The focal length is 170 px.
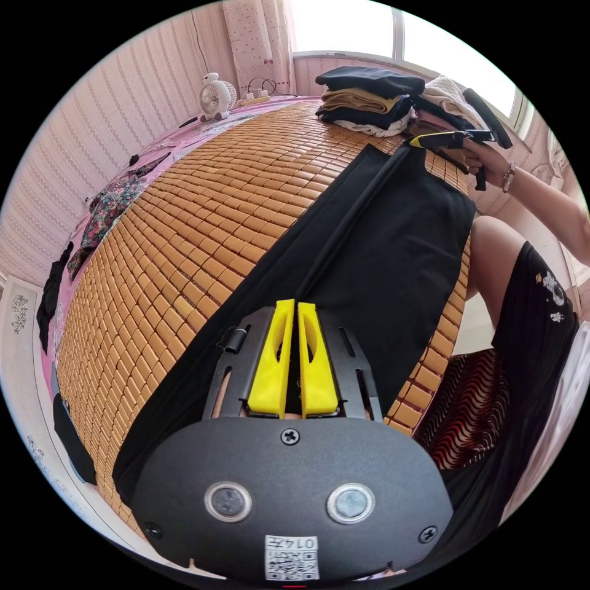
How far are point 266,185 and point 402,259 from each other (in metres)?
0.34

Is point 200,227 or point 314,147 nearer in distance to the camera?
point 200,227

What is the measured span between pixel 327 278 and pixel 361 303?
2.30 inches

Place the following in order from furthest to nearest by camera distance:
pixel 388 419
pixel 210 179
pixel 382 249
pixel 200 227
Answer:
pixel 210 179
pixel 200 227
pixel 382 249
pixel 388 419

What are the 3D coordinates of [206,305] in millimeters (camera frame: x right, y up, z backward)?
(-151, -9, -262)

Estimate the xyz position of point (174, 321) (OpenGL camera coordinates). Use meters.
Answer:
(-0.218, -0.036, -0.259)

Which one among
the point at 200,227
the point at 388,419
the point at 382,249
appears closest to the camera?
the point at 388,419

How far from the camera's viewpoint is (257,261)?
0.914ft

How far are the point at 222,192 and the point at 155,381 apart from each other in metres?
0.45

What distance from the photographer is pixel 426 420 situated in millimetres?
179

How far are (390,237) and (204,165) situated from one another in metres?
0.62

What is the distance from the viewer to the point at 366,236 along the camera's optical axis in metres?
0.26

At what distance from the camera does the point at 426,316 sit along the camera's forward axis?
214 mm

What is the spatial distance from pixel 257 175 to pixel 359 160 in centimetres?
27.4

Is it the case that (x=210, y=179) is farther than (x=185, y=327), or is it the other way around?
(x=210, y=179)

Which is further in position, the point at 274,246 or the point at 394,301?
the point at 274,246

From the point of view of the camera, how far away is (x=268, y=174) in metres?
0.37

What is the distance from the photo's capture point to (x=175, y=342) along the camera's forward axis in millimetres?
245

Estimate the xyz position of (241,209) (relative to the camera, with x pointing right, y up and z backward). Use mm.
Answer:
(-123, 195, -332)

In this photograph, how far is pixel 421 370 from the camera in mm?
201

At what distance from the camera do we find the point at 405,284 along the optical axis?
229 mm

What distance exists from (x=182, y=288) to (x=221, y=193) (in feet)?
0.87

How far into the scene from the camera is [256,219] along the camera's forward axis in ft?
1.04
